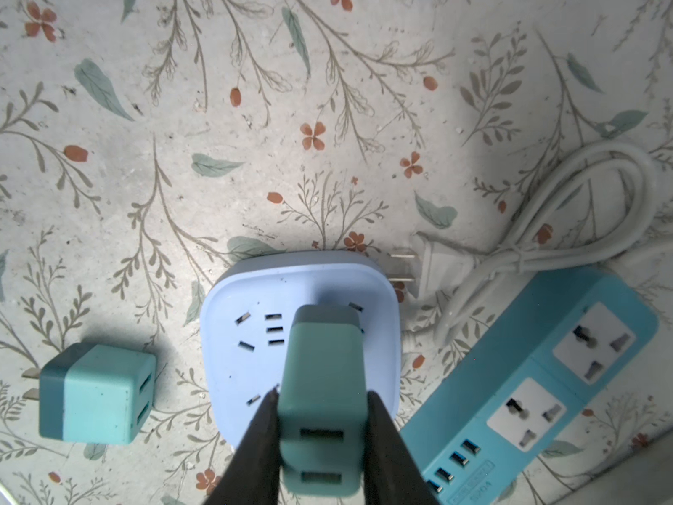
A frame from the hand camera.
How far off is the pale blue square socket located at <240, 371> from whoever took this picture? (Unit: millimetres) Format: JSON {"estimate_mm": 141}
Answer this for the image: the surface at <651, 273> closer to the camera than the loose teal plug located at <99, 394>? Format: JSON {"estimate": false}
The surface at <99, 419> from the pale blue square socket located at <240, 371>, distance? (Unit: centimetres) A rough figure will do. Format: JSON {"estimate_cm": 8}
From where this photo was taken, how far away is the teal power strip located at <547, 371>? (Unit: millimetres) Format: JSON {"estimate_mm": 157}
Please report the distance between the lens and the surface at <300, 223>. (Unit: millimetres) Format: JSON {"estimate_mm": 155}
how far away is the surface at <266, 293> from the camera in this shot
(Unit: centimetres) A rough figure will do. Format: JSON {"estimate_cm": 13}
